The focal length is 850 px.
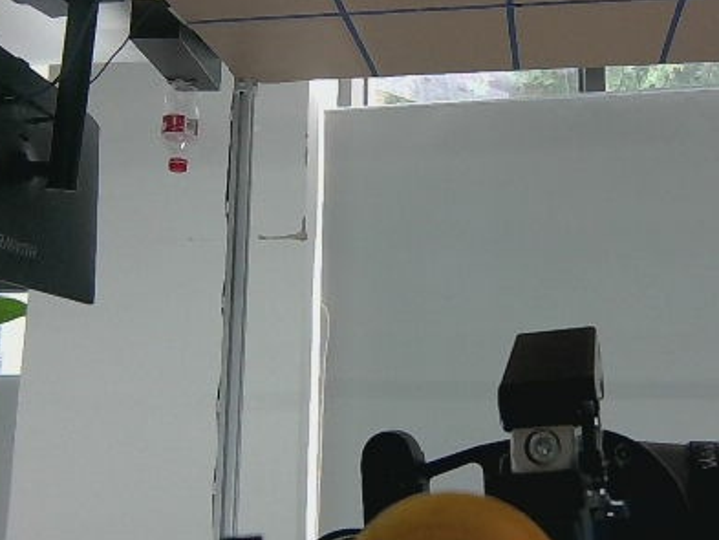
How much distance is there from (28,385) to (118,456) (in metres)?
0.366

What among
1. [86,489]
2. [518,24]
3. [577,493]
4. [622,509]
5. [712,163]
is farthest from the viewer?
[86,489]

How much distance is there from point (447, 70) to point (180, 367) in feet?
4.877

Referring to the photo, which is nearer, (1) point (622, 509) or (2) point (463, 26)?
(1) point (622, 509)

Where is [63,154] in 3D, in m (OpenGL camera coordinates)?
(-0.411, 0.162, -1.231)

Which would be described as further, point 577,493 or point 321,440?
point 321,440

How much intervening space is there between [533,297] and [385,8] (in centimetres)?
143.4

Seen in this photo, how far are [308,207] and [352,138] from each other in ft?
0.883

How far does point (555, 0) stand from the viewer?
1154 millimetres

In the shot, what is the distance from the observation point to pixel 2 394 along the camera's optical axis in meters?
2.757

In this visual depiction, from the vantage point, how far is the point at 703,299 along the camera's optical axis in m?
2.363

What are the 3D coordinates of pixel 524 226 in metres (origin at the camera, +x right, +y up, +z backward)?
(0.491, 0.131, -2.508)

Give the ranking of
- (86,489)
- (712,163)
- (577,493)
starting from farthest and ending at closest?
(86,489)
(712,163)
(577,493)

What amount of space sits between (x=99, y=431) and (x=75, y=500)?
207mm

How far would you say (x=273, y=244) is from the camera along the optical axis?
260.0 centimetres

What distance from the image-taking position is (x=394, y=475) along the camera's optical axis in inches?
13.42

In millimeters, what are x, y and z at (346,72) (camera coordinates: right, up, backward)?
(-21, 333, -1434)

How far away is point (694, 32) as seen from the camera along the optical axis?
122.8 centimetres

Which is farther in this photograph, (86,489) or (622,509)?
(86,489)

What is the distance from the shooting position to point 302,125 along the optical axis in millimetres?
2638

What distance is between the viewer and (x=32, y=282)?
4.186ft

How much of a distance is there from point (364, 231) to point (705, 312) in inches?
40.57

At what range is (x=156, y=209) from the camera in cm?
267.5
